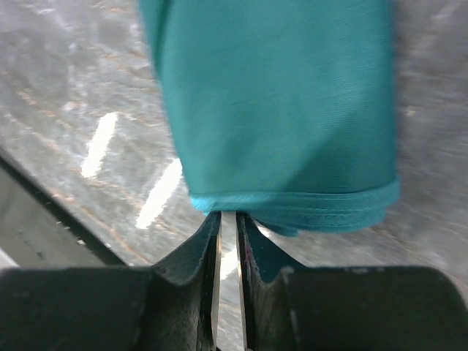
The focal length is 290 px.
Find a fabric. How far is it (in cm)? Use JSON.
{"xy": [278, 85], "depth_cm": 11.2}
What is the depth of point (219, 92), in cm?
11.9
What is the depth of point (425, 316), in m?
0.031
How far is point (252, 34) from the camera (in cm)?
10.7
